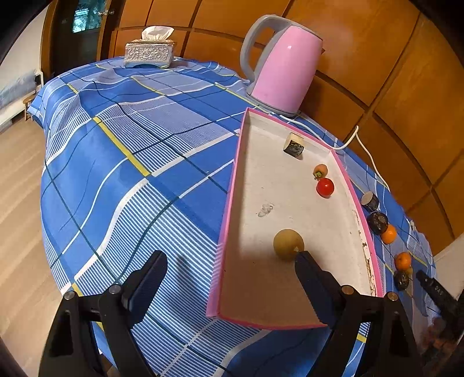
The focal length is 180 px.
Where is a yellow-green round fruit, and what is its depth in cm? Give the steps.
Pixel: (286, 243)
Endpoints: (276, 255), (299, 233)
Apparent size = √((299 - 276)² + (255 - 233)²) = 32 px
Physical size ≈ 2.6 cm
Distance = focal length · physical size / apparent size = 180 · 2.6 / 32 = 14.6 cm
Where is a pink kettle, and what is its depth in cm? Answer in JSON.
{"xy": [284, 69], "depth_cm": 29.8}
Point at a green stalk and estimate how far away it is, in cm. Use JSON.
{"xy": [320, 170], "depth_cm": 24.7}
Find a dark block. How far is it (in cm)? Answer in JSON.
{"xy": [294, 144], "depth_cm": 25.1}
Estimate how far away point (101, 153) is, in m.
0.16
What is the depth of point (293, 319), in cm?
11.8
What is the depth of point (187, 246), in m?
0.14
